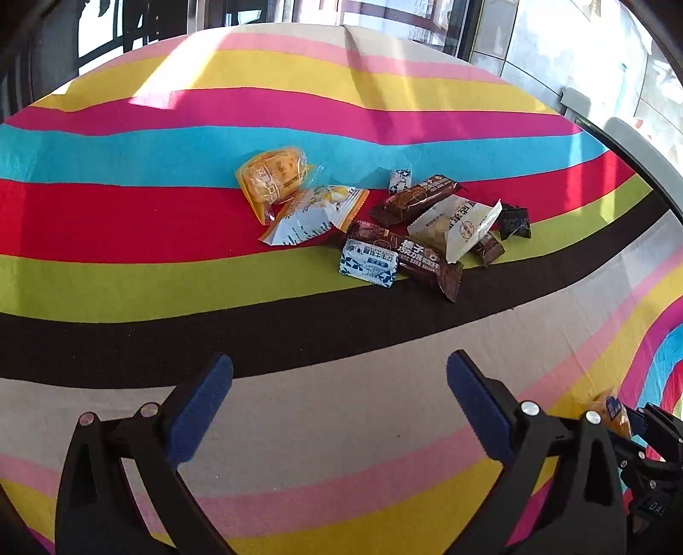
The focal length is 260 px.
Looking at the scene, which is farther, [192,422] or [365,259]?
[365,259]

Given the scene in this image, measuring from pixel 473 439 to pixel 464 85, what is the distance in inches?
14.83

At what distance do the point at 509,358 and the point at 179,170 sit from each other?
11.36 inches

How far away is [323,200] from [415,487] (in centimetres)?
17.4

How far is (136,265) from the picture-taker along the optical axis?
143 millimetres

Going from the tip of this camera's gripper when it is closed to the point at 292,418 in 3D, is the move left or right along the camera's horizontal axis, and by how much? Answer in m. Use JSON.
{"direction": "left", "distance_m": 0.023}

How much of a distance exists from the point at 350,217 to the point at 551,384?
19.1cm

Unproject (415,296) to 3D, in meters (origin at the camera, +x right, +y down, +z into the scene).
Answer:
(0.050, 0.010, 0.171)

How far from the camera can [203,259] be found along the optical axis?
167 millimetres

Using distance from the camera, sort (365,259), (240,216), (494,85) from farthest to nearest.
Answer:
1. (494,85)
2. (240,216)
3. (365,259)

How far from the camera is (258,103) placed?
7.72 inches

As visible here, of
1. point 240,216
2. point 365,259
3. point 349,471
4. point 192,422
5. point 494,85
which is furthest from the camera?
point 494,85

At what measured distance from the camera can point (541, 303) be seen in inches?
7.13

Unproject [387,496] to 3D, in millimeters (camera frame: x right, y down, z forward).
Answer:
(22, 102, 92)

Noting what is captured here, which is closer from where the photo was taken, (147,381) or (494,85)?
(147,381)

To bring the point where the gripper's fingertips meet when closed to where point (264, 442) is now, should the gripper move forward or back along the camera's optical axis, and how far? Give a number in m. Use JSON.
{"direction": "back", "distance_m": 0.027}

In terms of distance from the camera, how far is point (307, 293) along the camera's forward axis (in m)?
0.163

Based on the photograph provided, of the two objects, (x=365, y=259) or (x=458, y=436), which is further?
(x=365, y=259)

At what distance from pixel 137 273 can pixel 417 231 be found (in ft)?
0.705

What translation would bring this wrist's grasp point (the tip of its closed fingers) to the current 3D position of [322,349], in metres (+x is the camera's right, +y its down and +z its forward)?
(-0.009, 0.003, 0.009)

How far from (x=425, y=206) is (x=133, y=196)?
0.794ft

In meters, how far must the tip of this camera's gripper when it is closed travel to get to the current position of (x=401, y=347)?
0.039

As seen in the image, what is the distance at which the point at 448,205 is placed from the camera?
0.198 meters

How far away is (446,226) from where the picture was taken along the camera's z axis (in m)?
0.184

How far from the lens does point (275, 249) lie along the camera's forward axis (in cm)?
18.2

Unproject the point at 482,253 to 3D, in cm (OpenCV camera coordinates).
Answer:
(11.9, -2.3, 19.8)

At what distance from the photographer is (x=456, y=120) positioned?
267mm
